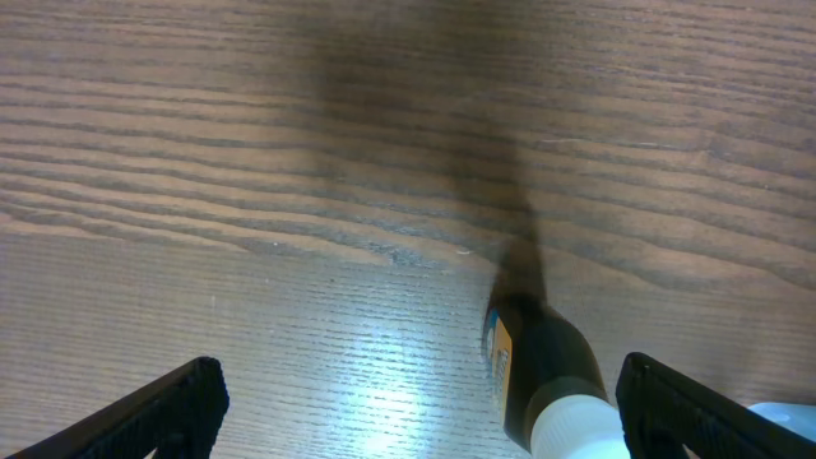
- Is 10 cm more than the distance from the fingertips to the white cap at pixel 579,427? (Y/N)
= Y
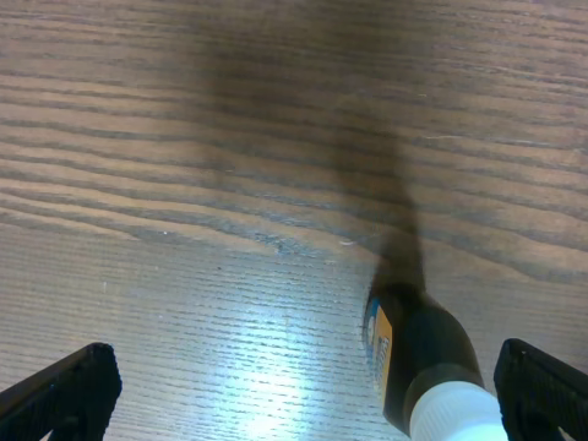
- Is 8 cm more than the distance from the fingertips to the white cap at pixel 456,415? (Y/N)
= Y
